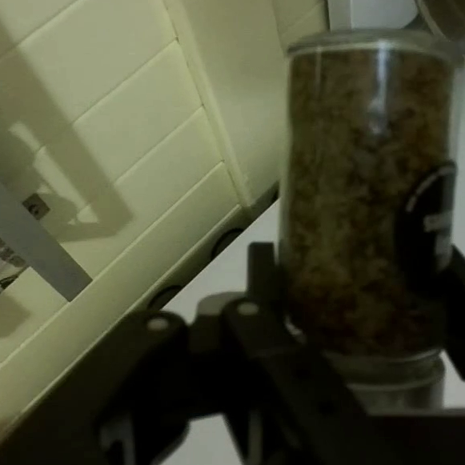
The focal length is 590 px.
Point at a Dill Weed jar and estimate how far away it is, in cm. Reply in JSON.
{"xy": [367, 185], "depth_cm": 13.6}
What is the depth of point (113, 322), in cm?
66.0
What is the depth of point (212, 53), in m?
0.530
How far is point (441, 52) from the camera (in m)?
0.137
